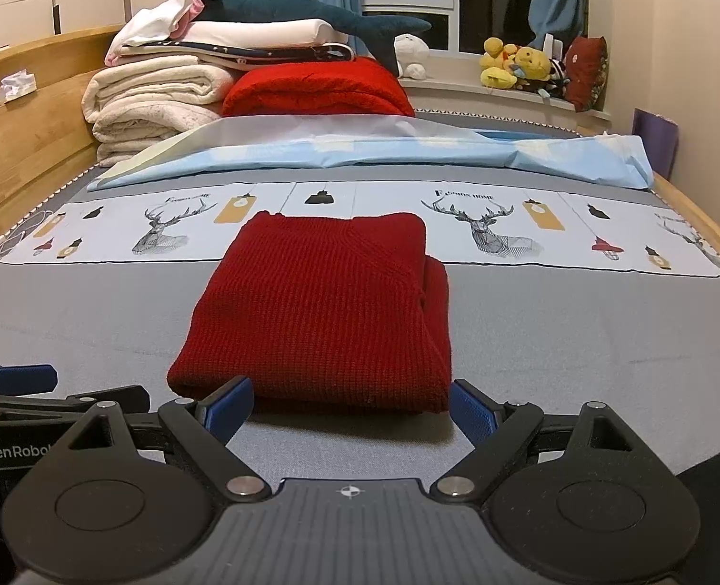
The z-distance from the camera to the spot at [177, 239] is 591 mm.
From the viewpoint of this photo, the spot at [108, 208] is 742 mm away.
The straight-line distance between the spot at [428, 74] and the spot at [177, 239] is 1344 mm.
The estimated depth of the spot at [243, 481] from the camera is 57 mm.
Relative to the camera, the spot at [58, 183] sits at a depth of 915 mm.
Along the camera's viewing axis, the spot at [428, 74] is 1373 mm out.
